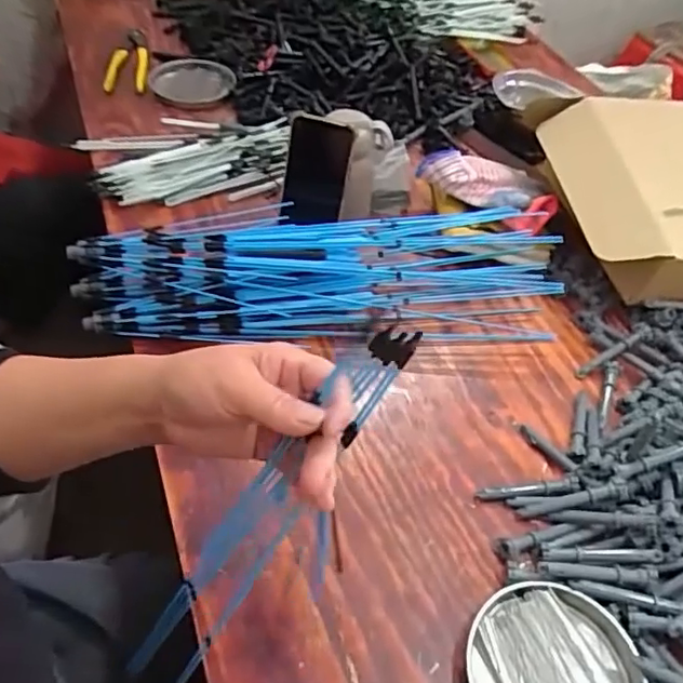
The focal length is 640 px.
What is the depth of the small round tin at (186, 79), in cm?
102.1
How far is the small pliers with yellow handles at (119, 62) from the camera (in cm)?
104.0
